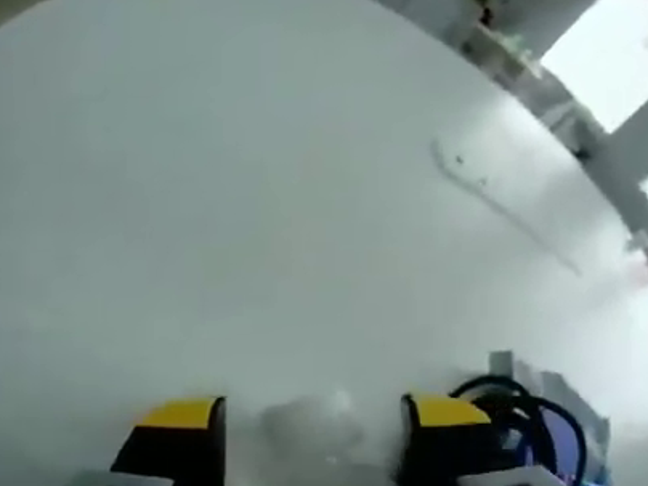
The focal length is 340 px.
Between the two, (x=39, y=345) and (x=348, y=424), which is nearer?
(x=39, y=345)

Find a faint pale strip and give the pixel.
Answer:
(504, 199)

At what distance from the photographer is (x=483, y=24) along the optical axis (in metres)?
2.426

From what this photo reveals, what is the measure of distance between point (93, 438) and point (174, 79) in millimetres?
229

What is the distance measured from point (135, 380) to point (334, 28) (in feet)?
1.536

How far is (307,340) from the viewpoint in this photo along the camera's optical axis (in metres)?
0.157

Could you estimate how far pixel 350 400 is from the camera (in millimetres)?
150

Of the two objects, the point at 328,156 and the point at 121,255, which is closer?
the point at 121,255

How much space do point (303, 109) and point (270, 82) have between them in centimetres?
3.9

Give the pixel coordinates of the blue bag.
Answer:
(568, 445)

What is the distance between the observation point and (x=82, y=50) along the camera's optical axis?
18.6 cm

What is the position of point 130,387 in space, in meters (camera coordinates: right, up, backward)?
(-0.075, -0.057, -0.110)

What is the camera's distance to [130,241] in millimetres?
140

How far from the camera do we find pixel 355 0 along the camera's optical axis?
1.893ft

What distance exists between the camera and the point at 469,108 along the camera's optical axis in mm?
472

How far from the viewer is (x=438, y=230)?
25.2 centimetres

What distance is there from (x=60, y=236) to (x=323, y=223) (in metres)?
0.144

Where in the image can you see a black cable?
(525, 413)

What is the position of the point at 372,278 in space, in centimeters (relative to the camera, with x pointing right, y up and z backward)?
(2.9, -2.0, -19.6)

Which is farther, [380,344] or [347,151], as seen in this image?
[347,151]
